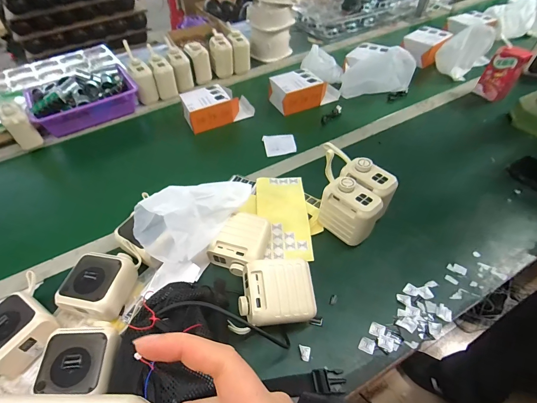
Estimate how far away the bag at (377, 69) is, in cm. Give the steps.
Opposite edges: (341, 77), (416, 67)
Actual size ≈ 20.2 cm
Size in pixels = sqrt((416 - 341)^2 + (77 - 67)^2) = 76 px
Focal length ≈ 290 px
Distance = focal length * actual size / size in pixels = 290 * 20.2 / 76 = 77.1 cm
